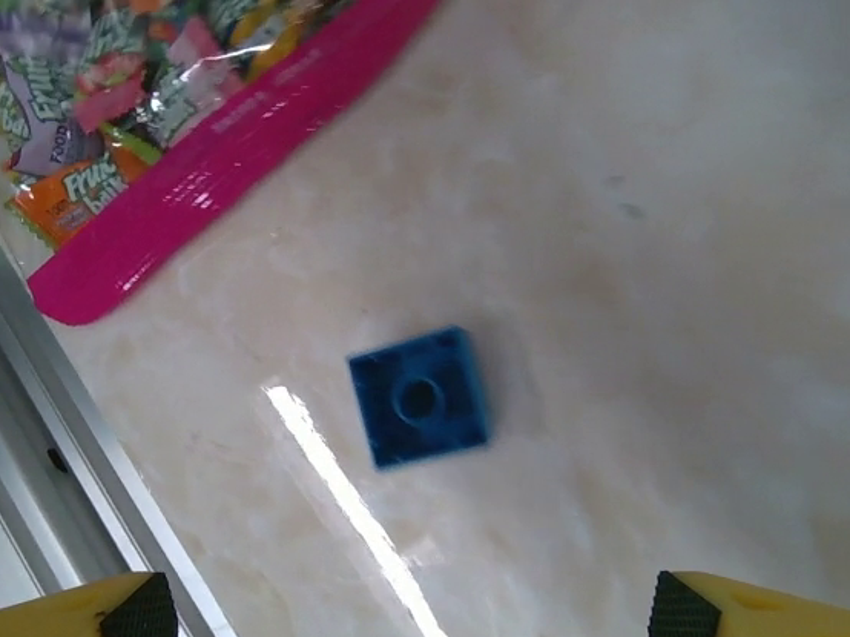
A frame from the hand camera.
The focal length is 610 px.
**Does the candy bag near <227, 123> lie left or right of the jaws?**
left

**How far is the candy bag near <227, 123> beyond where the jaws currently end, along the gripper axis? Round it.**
approx. 0.11 m

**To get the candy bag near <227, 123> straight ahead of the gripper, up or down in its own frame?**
up

